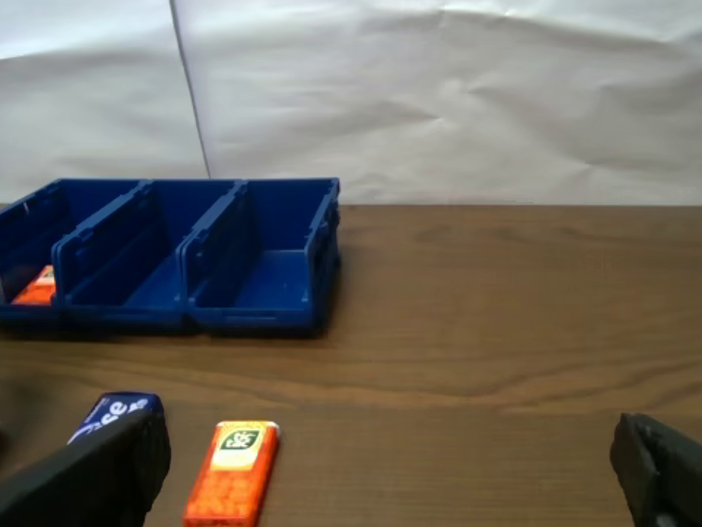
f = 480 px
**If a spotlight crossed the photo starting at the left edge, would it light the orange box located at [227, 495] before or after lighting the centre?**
Before.

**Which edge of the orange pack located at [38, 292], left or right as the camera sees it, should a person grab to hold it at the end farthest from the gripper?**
Left.

